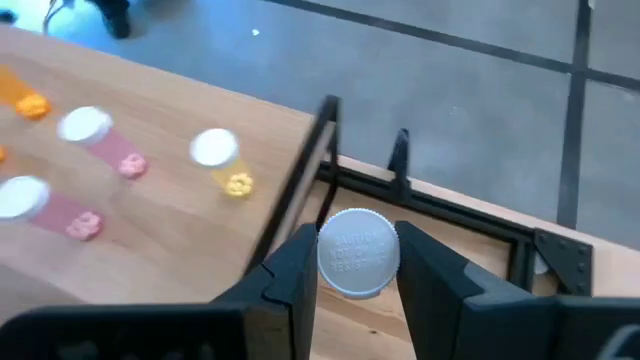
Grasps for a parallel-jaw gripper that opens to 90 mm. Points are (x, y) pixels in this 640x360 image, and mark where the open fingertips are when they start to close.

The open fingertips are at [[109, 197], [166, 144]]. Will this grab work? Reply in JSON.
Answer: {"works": false, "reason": "misses"}

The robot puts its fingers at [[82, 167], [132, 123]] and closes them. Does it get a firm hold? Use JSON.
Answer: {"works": true}

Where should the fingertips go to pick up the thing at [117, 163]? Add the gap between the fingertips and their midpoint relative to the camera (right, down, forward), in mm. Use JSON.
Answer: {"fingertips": [[83, 170], [136, 124]], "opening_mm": 48, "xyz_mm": [-157, -24, 234]}

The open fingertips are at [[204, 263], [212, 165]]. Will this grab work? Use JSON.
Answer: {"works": false, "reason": "finger_hits_object"}

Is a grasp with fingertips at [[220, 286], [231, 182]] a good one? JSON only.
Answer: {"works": false, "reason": "finger_hits_object"}

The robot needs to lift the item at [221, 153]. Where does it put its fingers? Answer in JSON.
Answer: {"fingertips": [[196, 188], [258, 151]]}

